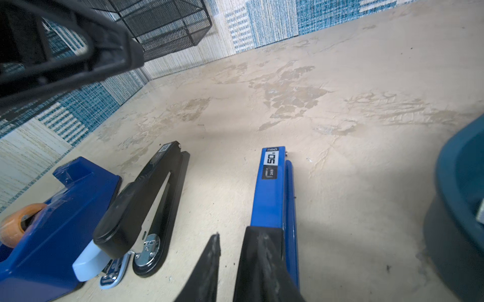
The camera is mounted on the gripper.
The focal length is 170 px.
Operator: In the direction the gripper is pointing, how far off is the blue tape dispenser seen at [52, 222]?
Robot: 7 cm.
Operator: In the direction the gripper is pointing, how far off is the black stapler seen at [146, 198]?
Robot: 7 cm.
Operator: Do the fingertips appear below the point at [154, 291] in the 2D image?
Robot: No.
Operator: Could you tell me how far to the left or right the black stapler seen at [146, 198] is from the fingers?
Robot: Left 9 cm.
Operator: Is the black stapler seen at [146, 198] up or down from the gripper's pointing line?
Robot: Down.
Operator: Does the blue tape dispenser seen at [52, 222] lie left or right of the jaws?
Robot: Left.
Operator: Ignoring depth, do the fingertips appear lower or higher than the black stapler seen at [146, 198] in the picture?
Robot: Lower.
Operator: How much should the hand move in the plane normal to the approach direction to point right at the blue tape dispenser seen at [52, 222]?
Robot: Left 20 cm / down 6 cm.
